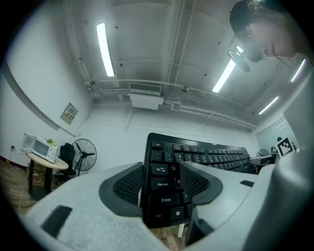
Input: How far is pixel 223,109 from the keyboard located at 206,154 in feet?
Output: Approximately 10.9 feet
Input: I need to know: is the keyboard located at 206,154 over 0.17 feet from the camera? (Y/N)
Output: Y
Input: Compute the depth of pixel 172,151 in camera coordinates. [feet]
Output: Approximately 0.4 feet
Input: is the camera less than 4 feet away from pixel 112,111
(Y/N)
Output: N
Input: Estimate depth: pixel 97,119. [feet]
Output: Approximately 7.1 feet
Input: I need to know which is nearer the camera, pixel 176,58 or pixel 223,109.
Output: Pixel 176,58
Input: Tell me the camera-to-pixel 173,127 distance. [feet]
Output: Approximately 7.5 feet
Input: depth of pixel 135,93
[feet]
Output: Approximately 6.4 feet
